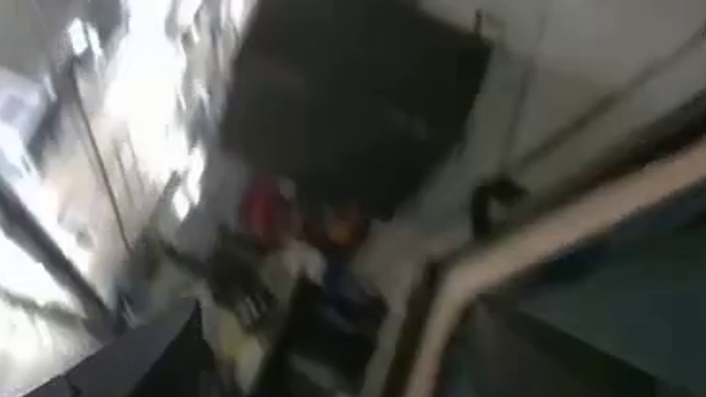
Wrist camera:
Operator: How far is the tray at (697,286) displaced sideways from the gripper fingers? Answer in centimetres. A rough figure will do.
Robot: right 23
Operator: please estimate depth for the tray at (697,286)
Answer in centimetres. A rough figure will do. Just the number.
Robot: 35
